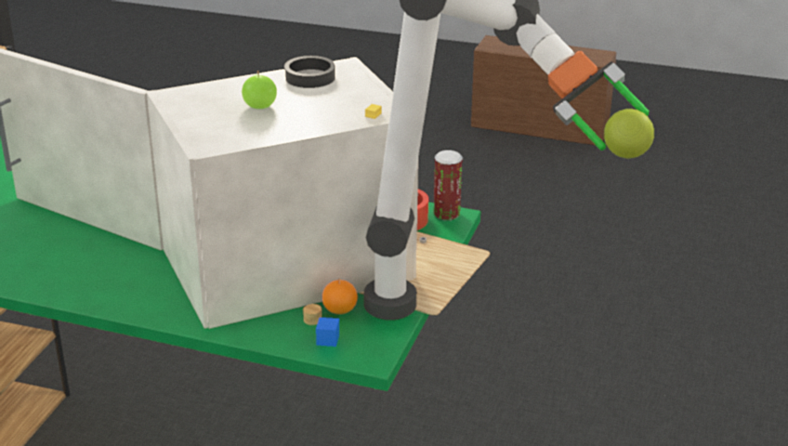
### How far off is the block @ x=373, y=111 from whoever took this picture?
Approx. 2.01 m.

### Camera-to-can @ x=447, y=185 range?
Approx. 2.33 m.

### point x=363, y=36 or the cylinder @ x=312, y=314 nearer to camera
The cylinder @ x=312, y=314.

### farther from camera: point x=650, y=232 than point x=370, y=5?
No.

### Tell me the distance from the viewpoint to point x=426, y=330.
Approx. 3.66 m.

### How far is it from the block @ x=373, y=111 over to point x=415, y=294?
Approx. 0.33 m.

